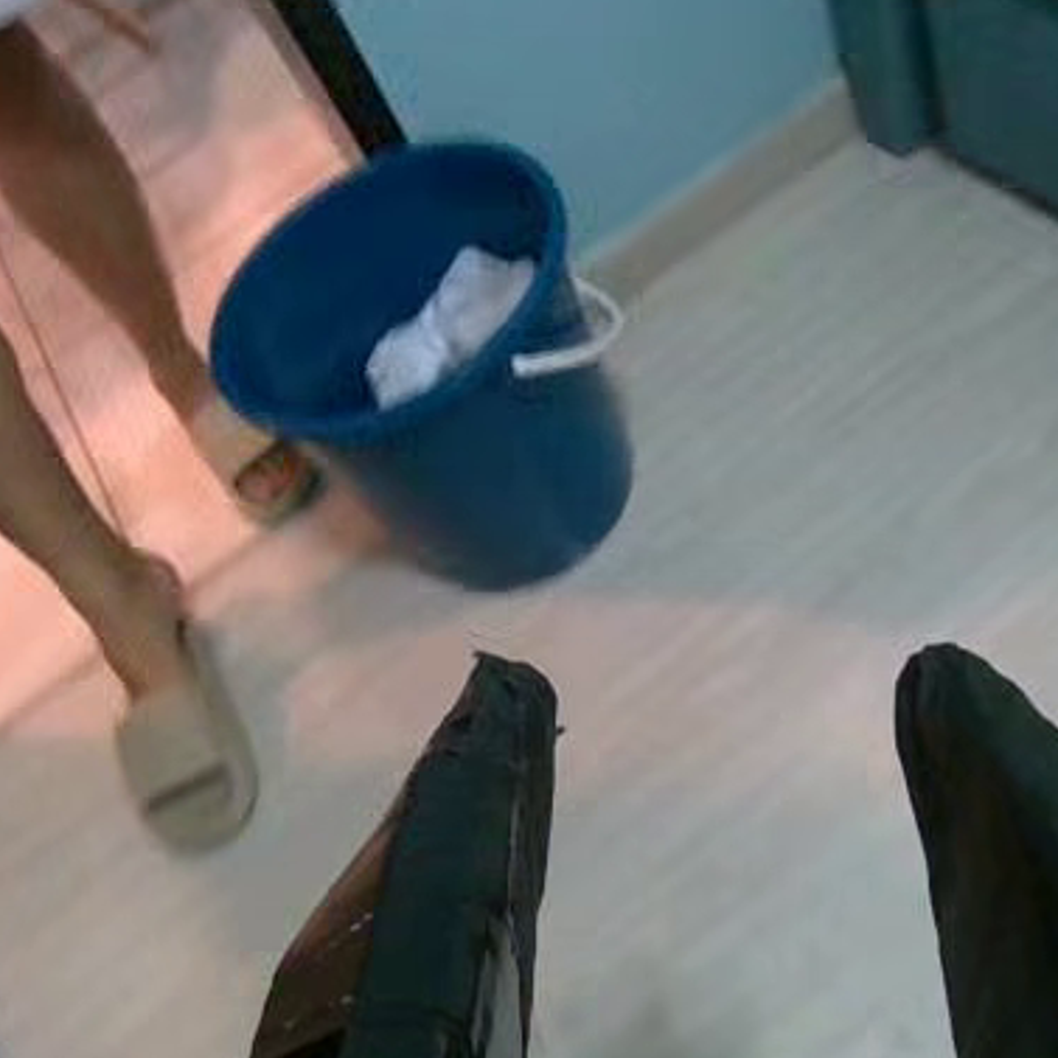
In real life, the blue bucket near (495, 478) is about 343 mm long.
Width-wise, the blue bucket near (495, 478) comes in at 241 mm.
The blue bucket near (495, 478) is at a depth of 866 mm.
